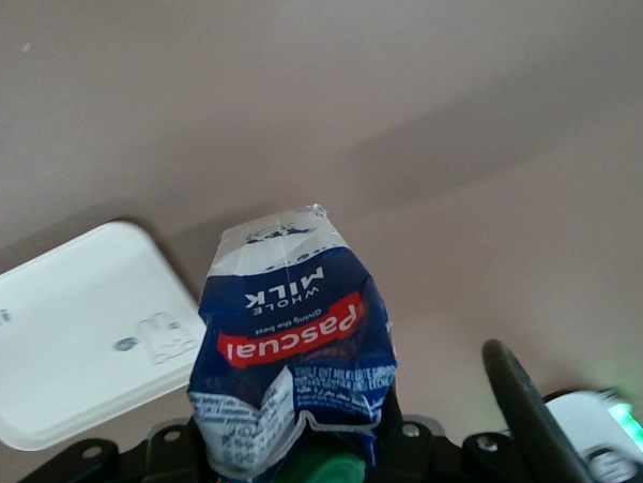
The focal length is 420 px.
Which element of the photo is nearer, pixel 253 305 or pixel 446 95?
pixel 253 305

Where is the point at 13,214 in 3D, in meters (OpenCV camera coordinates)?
(-0.313, -0.027, 0.423)

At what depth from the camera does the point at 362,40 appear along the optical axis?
0.393 metres

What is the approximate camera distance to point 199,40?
0.379 m

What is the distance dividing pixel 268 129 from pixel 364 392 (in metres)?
0.346

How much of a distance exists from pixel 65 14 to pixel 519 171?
1.548ft

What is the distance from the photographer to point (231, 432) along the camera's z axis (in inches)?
4.29

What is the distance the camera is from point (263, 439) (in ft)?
0.357

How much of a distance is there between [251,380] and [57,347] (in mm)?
468

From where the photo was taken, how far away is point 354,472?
0.118m

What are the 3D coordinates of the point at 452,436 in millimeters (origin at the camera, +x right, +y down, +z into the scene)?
(196, 293, 615)

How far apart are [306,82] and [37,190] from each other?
0.288 meters

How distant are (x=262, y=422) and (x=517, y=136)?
17.25 inches

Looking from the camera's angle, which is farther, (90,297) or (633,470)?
(633,470)

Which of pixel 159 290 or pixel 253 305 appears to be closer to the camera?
pixel 253 305

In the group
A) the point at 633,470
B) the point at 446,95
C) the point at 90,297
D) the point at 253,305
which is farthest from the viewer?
the point at 633,470

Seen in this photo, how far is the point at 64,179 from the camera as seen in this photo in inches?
16.31

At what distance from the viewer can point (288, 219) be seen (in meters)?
0.193

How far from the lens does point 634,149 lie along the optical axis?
464 millimetres

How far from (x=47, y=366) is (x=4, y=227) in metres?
0.172

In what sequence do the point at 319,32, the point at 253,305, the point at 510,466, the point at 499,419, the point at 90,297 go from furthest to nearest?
the point at 499,419, the point at 90,297, the point at 319,32, the point at 253,305, the point at 510,466

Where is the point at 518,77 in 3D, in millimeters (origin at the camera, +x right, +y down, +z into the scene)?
(203, -169, 420)

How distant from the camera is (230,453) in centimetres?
11.0
